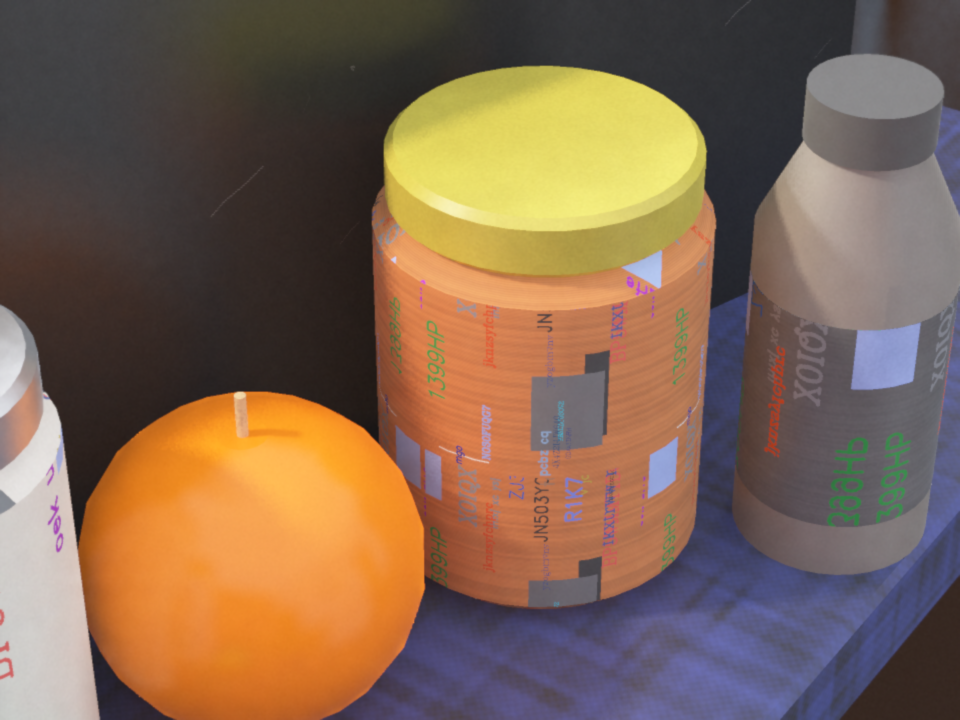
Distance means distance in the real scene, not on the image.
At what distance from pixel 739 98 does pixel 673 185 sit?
0.129m

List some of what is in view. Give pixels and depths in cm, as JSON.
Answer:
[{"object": "jar", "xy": [544, 330], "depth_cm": 49.6}]

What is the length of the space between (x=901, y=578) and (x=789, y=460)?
0.147 feet

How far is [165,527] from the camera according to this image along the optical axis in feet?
1.564

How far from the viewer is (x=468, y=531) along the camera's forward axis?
1.750 ft

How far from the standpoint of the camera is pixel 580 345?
1.639 feet

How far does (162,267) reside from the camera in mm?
523

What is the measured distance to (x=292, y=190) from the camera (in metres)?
0.536

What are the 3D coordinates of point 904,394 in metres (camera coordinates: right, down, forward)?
(0.098, 0.008, 0.532)

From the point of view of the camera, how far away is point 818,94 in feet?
1.663

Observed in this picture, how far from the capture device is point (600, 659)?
53.6cm

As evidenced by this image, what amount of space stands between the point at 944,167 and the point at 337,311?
24.2 centimetres

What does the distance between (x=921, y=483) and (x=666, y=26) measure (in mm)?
133

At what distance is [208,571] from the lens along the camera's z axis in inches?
18.60

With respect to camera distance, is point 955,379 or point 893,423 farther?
point 955,379

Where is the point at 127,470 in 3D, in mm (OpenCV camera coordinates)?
(-75, 23, 491)

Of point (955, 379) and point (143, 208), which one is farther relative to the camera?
point (955, 379)

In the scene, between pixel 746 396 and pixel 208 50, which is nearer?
pixel 208 50
